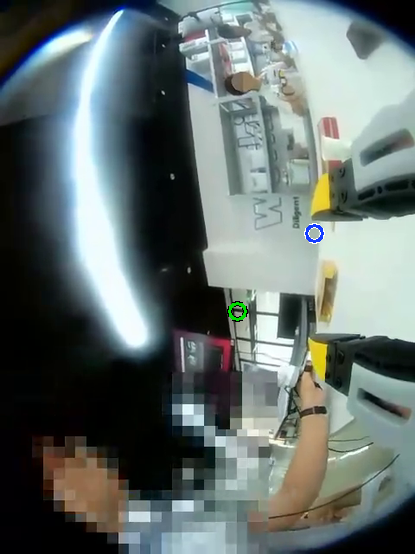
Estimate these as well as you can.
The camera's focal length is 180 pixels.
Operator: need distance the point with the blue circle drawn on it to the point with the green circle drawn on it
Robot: 2.74 m.
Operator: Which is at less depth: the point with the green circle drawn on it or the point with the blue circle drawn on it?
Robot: The point with the blue circle drawn on it.
